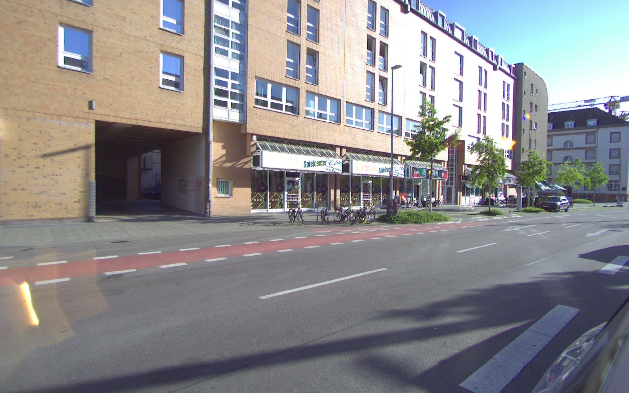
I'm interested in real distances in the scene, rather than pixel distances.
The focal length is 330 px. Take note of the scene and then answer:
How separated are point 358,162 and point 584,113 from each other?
2959 inches

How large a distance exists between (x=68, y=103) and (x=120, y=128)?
339 cm

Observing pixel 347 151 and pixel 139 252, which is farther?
pixel 347 151

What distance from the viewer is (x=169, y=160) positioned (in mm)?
22185

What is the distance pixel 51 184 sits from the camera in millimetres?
13187

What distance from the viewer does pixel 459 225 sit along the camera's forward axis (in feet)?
52.8

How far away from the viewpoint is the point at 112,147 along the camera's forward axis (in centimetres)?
2591

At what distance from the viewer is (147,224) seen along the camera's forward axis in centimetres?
1382

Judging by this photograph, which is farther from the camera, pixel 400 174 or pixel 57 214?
pixel 400 174

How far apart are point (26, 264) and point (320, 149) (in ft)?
58.6

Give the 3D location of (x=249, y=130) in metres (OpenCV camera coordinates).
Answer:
(-3.56, -3.51, 18.94)

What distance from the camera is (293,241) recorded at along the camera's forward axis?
410 inches

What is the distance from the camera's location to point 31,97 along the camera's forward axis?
1275 cm

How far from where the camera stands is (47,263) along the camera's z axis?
22.8ft

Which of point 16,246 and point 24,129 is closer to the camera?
point 16,246

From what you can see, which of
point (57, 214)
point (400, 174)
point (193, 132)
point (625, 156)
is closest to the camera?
point (57, 214)

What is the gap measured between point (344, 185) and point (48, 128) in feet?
59.8

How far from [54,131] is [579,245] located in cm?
1915

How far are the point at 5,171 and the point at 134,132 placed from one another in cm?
668

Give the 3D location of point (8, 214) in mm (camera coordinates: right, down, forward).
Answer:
(-11480, 783, 12382)

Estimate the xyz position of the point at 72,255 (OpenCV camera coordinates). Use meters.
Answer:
(-5.76, 1.47, 7.89)

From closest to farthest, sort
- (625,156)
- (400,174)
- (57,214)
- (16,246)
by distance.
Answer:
1. (16,246)
2. (57,214)
3. (400,174)
4. (625,156)

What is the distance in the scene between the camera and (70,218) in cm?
1358
